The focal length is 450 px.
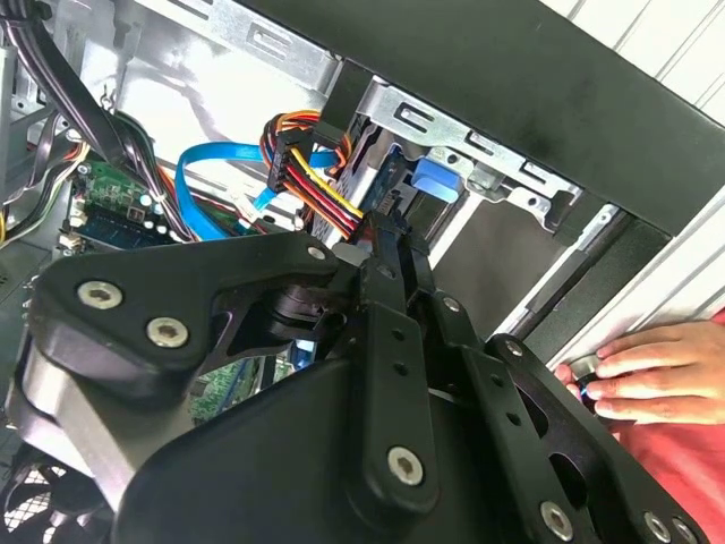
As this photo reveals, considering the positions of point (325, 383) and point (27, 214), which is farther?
point (27, 214)

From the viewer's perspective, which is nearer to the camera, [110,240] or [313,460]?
[313,460]

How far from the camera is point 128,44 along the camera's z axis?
0.721ft

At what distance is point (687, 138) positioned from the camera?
0.14 meters

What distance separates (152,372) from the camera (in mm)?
65

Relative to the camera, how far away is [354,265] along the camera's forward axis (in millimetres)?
128

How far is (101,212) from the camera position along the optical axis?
312mm

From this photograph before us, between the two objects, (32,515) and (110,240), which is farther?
(32,515)

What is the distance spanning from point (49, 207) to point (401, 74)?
29.1cm

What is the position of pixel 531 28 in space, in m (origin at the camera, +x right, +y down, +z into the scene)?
(0.047, -0.065, 0.121)

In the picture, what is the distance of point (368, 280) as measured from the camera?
116 mm

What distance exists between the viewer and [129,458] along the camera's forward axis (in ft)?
0.20

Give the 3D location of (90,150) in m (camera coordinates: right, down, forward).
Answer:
(-0.180, -0.080, 0.297)

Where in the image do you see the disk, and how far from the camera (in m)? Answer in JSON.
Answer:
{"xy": [380, 187], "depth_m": 0.172}

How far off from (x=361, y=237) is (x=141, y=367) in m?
0.09

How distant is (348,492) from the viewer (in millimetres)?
62

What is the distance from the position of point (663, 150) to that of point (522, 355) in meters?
0.08

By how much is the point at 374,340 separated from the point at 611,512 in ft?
0.17
